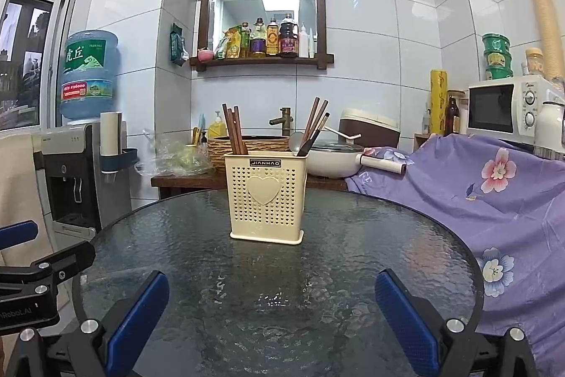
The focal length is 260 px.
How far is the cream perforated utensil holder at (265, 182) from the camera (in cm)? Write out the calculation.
Physical size ≈ 16.1 cm
Edge pixels: (263, 241), (265, 151)
Apparent size = √((265 − 263)² + (241 − 151)²) = 90 px
Depth = focal length × physical size / apparent size = 260 × 16.1 / 90 = 46.5 cm
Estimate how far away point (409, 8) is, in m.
1.061
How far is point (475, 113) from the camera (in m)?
0.811
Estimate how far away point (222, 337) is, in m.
0.238
